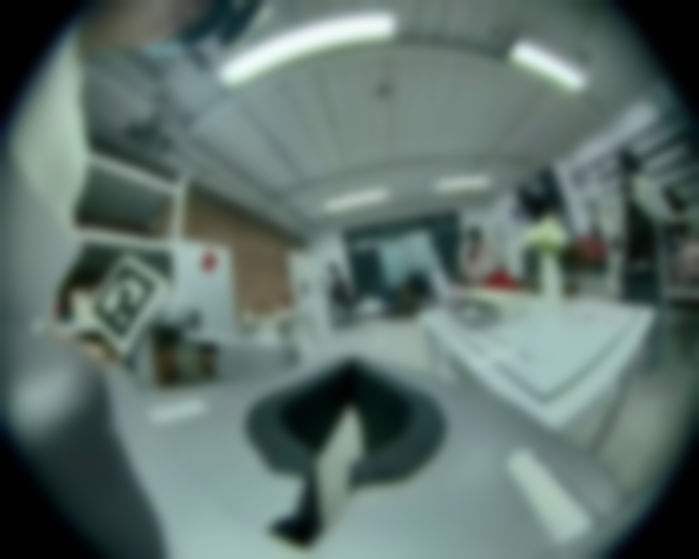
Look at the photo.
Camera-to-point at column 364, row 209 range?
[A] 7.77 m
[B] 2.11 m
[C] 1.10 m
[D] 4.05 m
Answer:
[D] 4.05 m
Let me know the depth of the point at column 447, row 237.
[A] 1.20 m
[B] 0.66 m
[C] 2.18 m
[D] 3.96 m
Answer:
[D] 3.96 m
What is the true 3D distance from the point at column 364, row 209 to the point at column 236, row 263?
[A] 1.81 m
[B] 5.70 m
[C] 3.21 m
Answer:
[C] 3.21 m
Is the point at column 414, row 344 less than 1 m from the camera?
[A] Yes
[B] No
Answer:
[B] No
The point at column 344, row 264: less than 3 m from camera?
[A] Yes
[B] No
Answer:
[B] No
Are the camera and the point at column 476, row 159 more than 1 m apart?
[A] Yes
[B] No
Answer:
[A] Yes
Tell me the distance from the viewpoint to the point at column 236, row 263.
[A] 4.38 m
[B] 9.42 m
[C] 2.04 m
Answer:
[C] 2.04 m
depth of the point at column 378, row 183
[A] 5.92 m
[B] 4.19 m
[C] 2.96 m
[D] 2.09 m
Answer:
[C] 2.96 m
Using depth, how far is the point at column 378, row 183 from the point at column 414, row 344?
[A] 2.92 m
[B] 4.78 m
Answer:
[A] 2.92 m
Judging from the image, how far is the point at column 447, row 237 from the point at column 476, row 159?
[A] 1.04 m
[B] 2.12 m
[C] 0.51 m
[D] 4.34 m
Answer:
[B] 2.12 m
